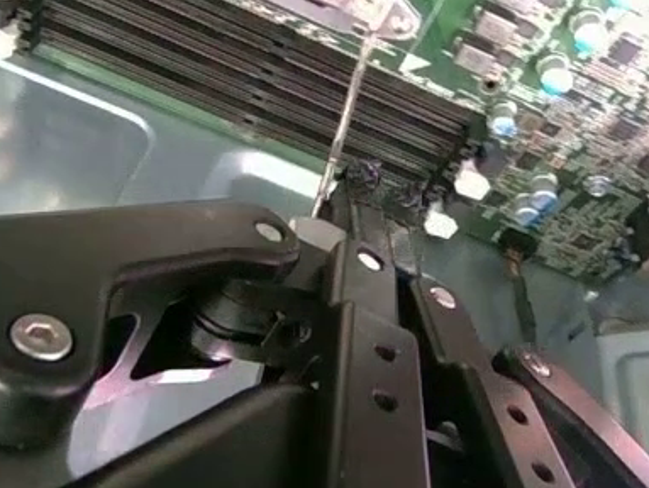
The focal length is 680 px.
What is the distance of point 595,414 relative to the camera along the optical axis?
110mm

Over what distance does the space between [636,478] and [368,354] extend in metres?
0.044

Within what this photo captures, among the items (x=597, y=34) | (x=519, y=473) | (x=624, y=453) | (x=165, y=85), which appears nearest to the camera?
(x=519, y=473)

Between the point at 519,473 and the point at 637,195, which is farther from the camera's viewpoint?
the point at 637,195

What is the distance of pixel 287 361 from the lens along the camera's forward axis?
110 millimetres

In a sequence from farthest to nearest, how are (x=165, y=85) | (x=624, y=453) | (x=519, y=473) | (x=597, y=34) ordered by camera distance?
(x=165, y=85)
(x=597, y=34)
(x=624, y=453)
(x=519, y=473)

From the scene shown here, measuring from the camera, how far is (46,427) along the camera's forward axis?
68mm

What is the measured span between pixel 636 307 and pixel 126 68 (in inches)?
7.34

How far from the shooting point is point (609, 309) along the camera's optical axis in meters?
0.243

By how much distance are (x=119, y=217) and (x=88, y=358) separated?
0.097 feet

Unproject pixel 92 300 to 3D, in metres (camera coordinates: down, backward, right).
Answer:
(0.007, -0.078, -0.027)

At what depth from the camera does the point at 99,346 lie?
0.073 metres

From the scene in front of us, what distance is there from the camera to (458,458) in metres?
0.089

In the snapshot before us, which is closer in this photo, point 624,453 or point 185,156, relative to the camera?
point 624,453

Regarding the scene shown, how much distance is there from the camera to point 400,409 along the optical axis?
0.082 meters

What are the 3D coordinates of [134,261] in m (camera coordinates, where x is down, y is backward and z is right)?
(0.002, -0.088, -0.025)

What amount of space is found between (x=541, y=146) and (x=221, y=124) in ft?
0.340

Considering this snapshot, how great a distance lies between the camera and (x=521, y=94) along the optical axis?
201 mm

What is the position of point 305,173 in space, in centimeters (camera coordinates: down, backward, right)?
(-2.4, -23.4, -0.7)

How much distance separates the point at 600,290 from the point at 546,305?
0.098 feet

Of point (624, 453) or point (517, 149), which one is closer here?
point (624, 453)

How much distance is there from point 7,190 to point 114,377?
113 millimetres

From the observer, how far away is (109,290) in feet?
0.267
